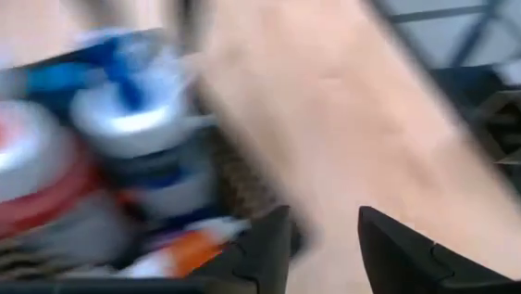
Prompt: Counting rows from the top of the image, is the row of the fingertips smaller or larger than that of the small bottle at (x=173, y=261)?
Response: Smaller.

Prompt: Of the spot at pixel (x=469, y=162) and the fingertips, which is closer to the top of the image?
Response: The spot at pixel (x=469, y=162).

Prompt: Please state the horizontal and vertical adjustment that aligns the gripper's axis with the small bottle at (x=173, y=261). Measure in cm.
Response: Left: 6.7 centimeters; down: 3.1 centimeters.

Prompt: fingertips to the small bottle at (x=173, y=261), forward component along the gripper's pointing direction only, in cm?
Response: 1.7 centimeters.

